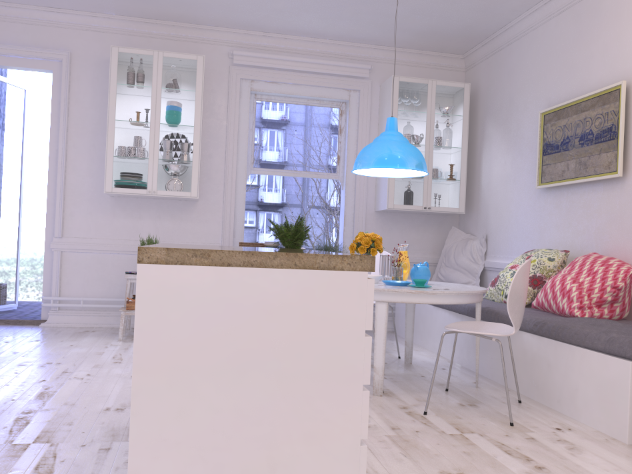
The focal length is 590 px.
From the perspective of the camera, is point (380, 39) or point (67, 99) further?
point (380, 39)

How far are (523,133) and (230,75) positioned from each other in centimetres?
282

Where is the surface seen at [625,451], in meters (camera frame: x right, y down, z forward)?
(1.39, 0.96, 2.66)

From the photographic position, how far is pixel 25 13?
5.45 meters

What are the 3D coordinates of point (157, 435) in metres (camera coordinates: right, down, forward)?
(-0.42, 0.53, 1.57)

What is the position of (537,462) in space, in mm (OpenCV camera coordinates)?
(925, 941, 2462)

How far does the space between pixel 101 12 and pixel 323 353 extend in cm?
497

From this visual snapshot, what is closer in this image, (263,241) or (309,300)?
(309,300)

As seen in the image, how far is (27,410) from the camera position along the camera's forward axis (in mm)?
2868

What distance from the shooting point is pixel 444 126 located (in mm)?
5869

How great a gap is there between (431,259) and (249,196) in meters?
3.82

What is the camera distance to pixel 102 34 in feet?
18.4

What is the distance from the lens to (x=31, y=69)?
5.54 meters

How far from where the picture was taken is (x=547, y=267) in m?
4.25

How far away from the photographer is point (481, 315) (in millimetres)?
3778

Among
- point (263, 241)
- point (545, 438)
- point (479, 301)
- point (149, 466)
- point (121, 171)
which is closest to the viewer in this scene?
point (149, 466)

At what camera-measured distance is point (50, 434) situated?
2.54 m

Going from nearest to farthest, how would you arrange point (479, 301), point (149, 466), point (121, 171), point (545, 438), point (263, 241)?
1. point (149, 466)
2. point (545, 438)
3. point (479, 301)
4. point (121, 171)
5. point (263, 241)

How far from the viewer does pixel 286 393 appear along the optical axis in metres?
1.63

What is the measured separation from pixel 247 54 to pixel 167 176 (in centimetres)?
146

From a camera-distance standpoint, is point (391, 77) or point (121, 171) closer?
point (121, 171)

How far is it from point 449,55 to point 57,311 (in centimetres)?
468

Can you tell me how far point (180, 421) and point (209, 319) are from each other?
0.92 ft
